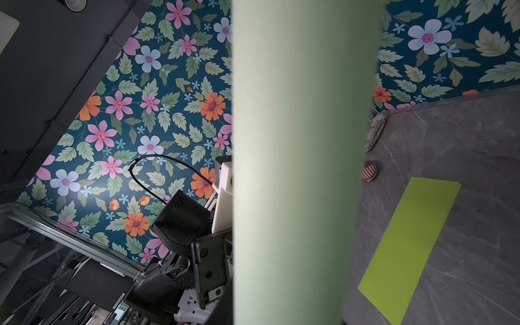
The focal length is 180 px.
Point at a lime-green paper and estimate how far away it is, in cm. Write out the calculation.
Pixel: (394, 271)
Edge pixels: (378, 309), (434, 179)
Span in the image = √((434 - 378)² + (309 - 179)²) = 142 px
Physical span ≈ 30.1 cm
Depth = focal length · physical span / span in the image = 180 · 30.1 / 142 = 38.2 cm
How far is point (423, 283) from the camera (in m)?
0.344
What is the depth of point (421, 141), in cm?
52.2
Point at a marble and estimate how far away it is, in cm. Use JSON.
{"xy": [457, 141], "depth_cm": 43.4}
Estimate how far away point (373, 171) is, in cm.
58.6
